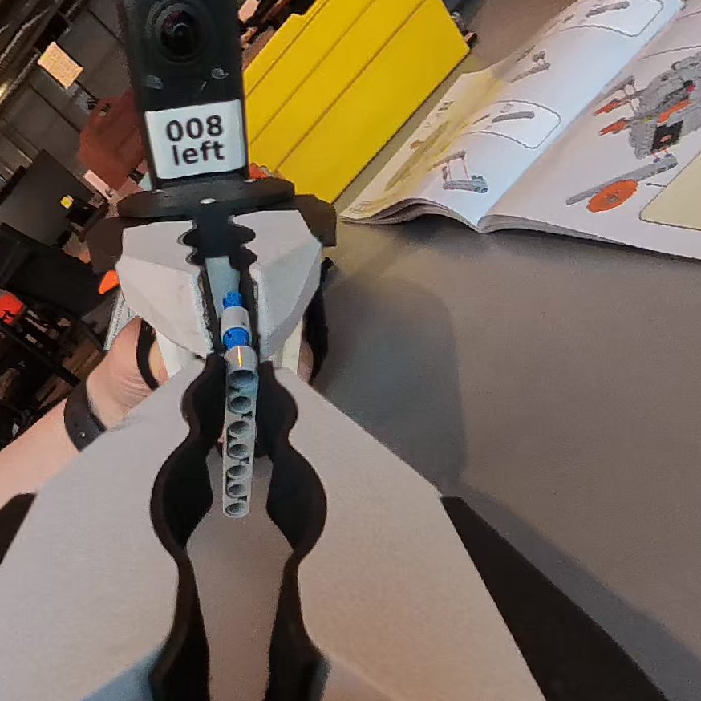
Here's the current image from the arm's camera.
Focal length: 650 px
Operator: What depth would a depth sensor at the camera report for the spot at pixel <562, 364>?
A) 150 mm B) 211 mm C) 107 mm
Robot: B) 211 mm
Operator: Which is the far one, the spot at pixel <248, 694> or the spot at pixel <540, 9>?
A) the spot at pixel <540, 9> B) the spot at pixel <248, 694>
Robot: A) the spot at pixel <540, 9>
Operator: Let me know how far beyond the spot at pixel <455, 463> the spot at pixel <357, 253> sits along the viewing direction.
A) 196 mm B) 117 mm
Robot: A) 196 mm
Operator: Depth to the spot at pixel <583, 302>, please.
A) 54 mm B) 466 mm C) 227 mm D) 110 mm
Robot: C) 227 mm
